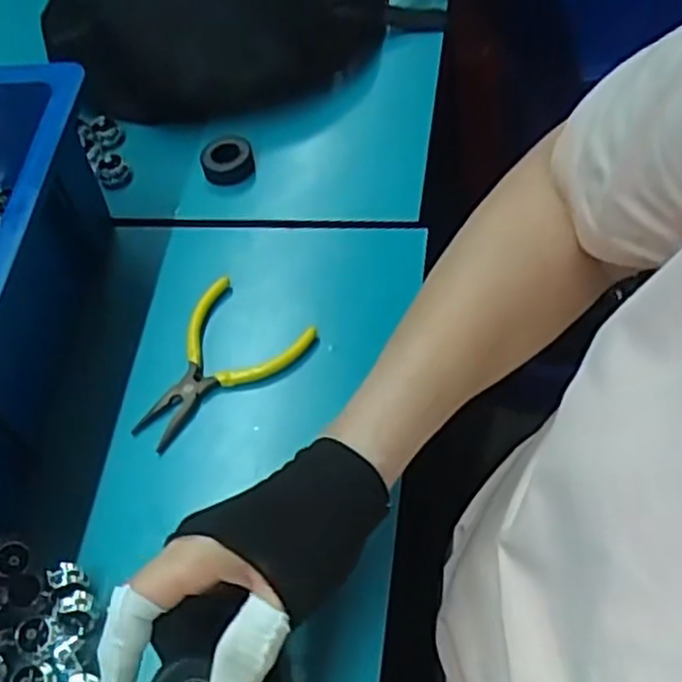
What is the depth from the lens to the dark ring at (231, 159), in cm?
55.0
